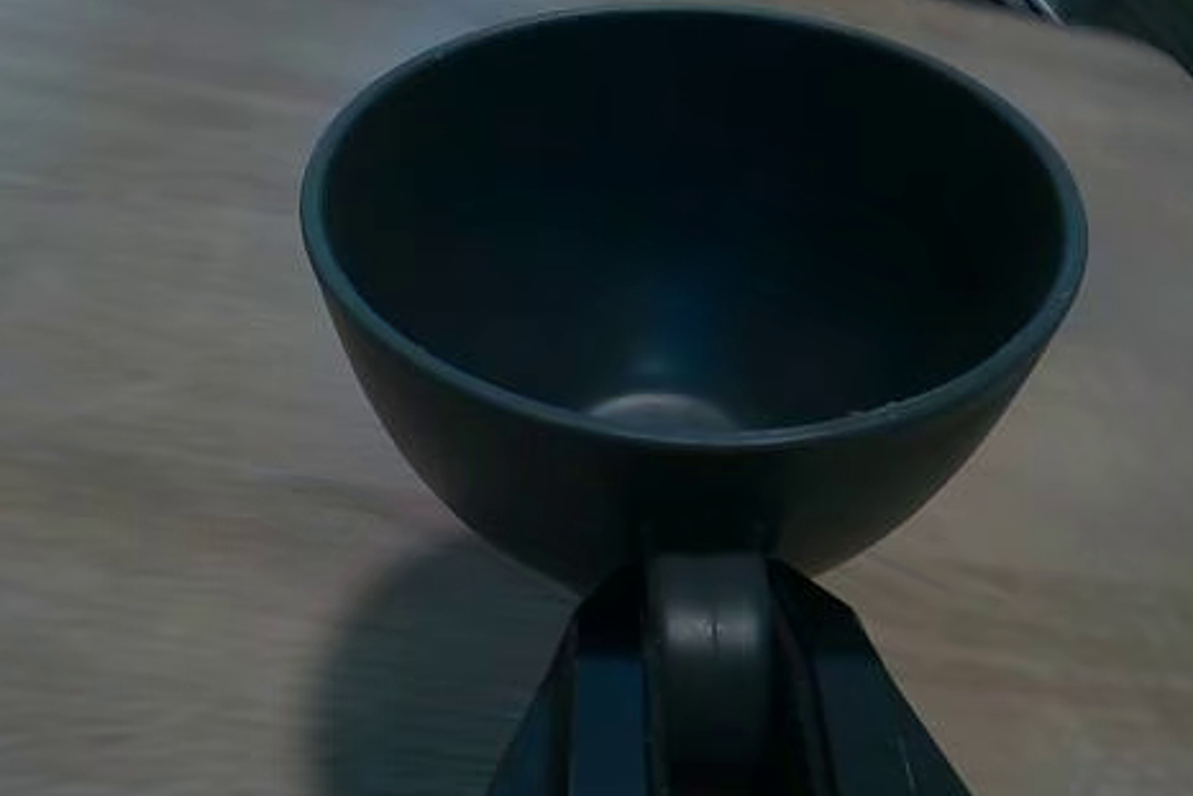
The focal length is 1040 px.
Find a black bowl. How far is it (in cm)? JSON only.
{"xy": [684, 277], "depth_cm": 17.1}
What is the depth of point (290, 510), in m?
0.210
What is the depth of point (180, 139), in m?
0.295
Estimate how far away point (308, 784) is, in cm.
17.1
